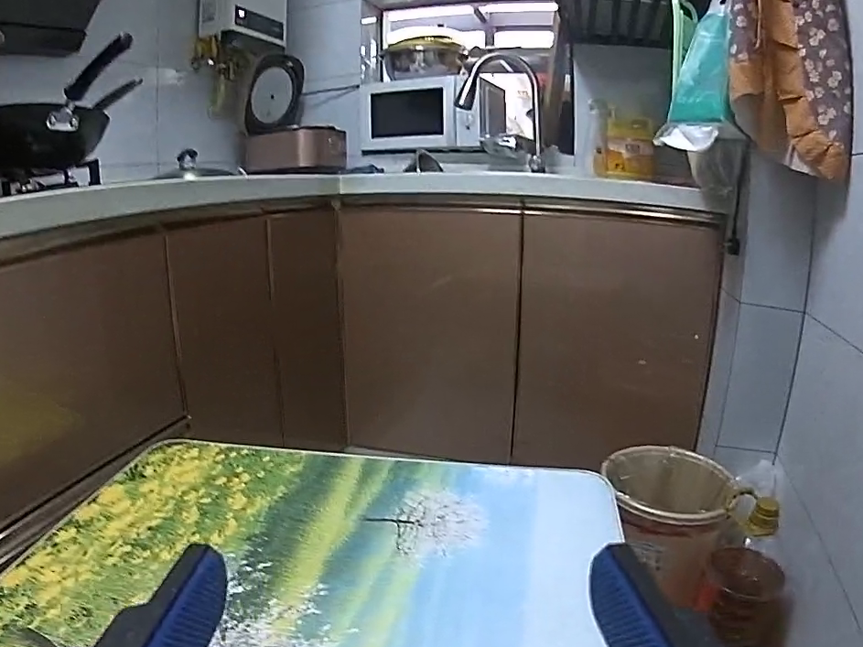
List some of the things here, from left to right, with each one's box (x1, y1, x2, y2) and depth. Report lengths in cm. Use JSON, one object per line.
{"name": "white microwave", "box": [360, 75, 508, 153], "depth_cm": 168.0}
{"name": "brown plastic bucket", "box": [601, 446, 753, 608], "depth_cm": 105.9}

